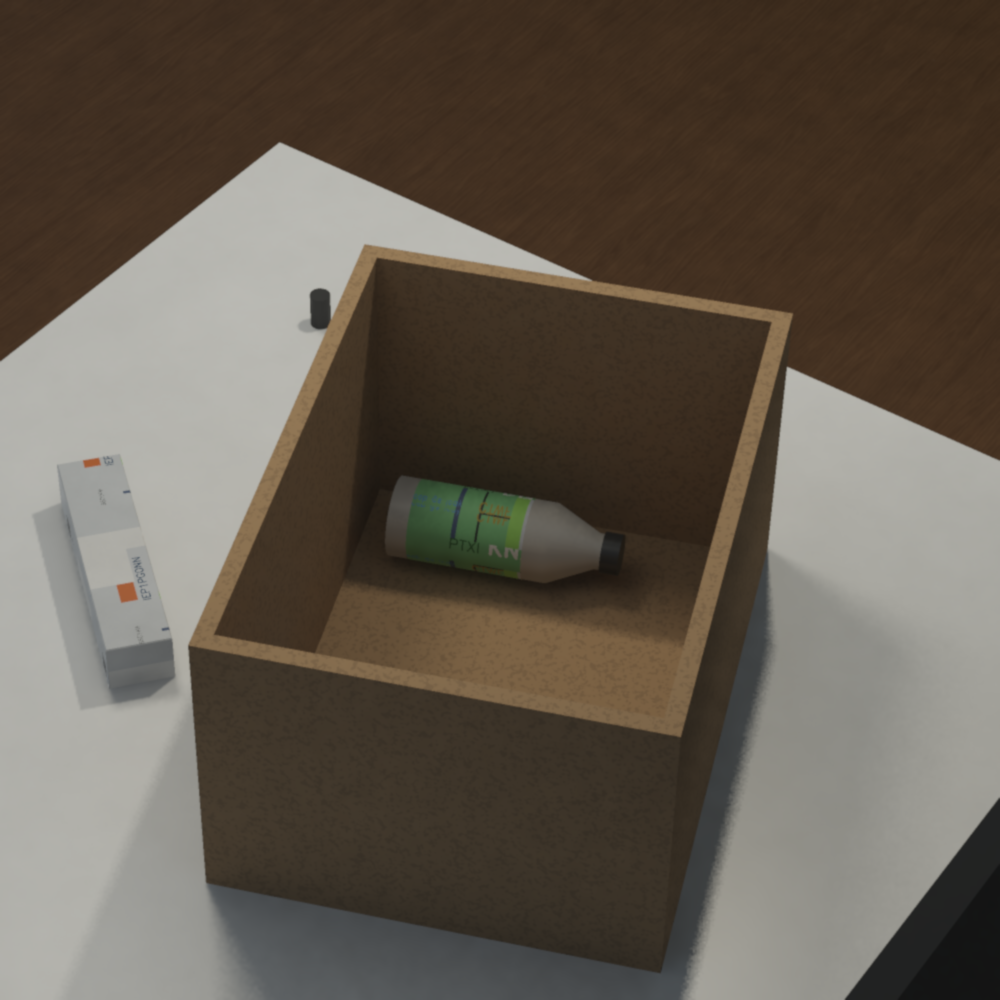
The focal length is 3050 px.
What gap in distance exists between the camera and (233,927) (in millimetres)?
1944

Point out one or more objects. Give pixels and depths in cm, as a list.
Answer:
- bottle (495, 533): 214.0 cm
- box (116, 572): 212.5 cm

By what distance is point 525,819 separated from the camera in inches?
73.01

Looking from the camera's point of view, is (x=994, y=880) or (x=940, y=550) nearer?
(x=994, y=880)

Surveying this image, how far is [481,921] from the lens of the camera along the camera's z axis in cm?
193.0

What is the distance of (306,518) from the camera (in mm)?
2020

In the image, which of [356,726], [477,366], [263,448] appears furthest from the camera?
[263,448]

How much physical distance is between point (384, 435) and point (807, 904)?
0.482 m

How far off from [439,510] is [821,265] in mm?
1677

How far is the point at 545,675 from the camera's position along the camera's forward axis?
2.108 m

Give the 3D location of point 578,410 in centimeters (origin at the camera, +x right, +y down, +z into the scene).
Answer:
(5.5, -6.3, 214.6)

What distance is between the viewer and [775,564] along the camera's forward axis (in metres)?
2.197

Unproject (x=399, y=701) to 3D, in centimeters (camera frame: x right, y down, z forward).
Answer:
(-6.0, 12.0, 181.0)

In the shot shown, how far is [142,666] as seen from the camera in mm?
2089

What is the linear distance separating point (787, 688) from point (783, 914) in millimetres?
201

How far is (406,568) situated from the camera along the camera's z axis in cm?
218.3

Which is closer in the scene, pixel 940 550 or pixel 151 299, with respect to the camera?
pixel 940 550

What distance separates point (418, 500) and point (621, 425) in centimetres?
15.3
